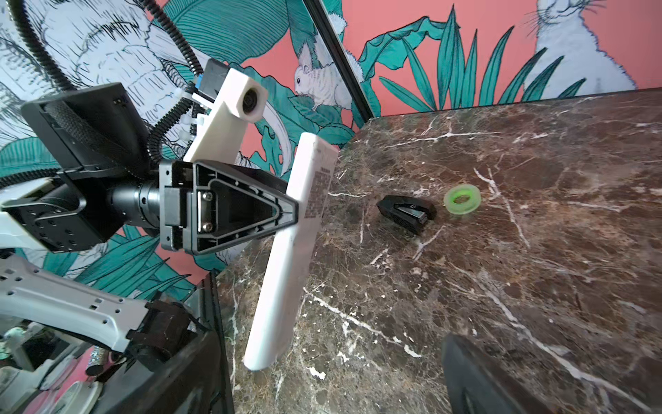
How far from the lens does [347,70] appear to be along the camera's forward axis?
775 mm

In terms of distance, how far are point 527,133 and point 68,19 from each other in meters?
0.892

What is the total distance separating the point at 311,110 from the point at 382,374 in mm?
712

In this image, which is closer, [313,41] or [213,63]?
[213,63]

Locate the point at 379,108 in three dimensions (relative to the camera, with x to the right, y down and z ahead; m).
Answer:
(0.178, -0.345, 0.812)

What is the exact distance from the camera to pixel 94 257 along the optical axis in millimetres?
592

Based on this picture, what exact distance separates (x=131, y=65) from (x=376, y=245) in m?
0.666

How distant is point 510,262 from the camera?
0.910 feet

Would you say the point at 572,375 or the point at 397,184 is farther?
the point at 397,184

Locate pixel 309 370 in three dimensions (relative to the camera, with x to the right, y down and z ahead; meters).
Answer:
(-0.027, 0.208, 0.332)

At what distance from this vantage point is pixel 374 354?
0.296 m

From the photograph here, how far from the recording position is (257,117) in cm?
21.3

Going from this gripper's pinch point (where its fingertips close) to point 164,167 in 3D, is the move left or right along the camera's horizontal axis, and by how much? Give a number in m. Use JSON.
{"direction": "left", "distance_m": 0.117}

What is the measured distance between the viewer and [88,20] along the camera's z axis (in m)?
0.483

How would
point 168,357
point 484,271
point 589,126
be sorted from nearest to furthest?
point 484,271
point 589,126
point 168,357

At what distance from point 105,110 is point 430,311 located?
0.373m

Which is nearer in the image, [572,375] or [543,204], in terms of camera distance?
[572,375]

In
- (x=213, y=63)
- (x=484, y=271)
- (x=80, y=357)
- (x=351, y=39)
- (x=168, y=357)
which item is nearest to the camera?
(x=213, y=63)

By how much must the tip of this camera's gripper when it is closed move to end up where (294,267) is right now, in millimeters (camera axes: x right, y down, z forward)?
(-26, -11, 90)

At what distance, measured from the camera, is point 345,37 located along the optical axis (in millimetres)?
704

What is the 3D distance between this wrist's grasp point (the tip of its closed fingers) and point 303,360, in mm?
299

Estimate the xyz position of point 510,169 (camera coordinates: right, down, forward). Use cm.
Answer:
(28.2, -6.5, 35.9)

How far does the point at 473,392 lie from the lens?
72 mm

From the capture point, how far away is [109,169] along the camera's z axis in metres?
0.197

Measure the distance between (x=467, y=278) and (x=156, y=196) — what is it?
349mm

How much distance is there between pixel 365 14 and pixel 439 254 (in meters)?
0.610

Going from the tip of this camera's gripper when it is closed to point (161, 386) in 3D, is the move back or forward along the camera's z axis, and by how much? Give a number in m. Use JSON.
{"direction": "back", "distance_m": 0.028}
